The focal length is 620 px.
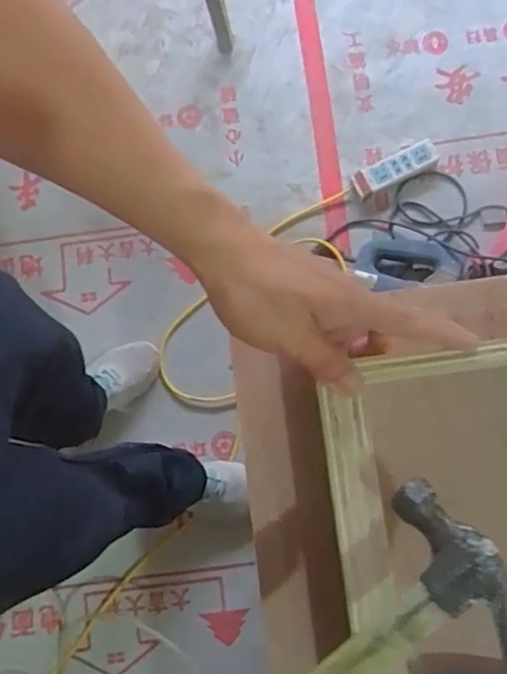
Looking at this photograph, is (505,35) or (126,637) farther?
(505,35)

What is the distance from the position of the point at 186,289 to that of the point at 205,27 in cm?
58.1

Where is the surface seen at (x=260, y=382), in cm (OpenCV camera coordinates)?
(0.5, 3.4, 47.5)

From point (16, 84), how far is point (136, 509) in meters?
0.783

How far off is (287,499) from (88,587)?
0.883m

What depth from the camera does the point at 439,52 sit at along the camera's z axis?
128.8cm

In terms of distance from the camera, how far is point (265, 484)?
0.464 meters

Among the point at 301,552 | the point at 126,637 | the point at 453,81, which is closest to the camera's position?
the point at 301,552

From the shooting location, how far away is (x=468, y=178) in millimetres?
1255

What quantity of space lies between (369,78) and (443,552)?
1189 mm

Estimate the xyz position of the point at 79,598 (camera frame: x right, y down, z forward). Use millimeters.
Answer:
(-322, 486, 1190)

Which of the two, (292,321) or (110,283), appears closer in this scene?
(292,321)

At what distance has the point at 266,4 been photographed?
4.396 feet

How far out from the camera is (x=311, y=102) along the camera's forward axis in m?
1.303

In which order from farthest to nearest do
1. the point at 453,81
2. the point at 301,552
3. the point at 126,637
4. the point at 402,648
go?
the point at 453,81 > the point at 126,637 > the point at 301,552 > the point at 402,648

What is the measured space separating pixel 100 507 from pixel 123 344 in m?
0.487

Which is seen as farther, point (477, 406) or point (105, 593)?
point (105, 593)

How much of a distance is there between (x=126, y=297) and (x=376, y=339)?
2.998ft

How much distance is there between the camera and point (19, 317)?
1.985 ft

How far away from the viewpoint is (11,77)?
0.282 metres

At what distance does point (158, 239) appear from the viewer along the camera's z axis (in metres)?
0.359

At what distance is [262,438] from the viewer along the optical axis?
47.2 cm

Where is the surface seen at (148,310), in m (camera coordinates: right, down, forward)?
(-0.208, -0.053, 1.250)
